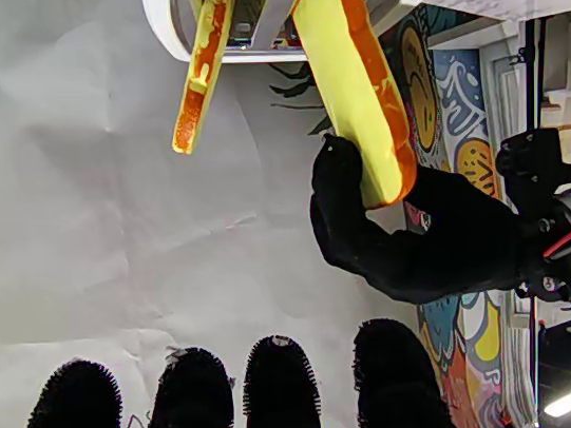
**How much farther from the camera is the spot at pixel (441, 127) than the spot at pixel (109, 287) (m)? Just the number.**
0.45

**Give the range difference of the spot at pixel (422, 131) relative to the spot at pixel (289, 283). Report lengths in m. Just the number.**
0.28

**how far away is the spot at pixel (339, 220) from the spot at pixel (186, 21)
Report lengths in m. Just the number.**
0.13

**The spot at pixel (395, 194) closer than 0.6 meters to the lens? Answer yes or no.**
yes

**How far does the spot at pixel (186, 21) lie from the point of view of this shot (m)? Just the number.**
0.31

**Give me the direct distance from the spot at pixel (441, 127) to the spot at pixel (395, 194). Report lengths in m. Just the number.**
1.09

**Length of the straight line joining the spot at pixel (109, 287) and the spot at pixel (289, 283) (m)? Just the number.**
0.31

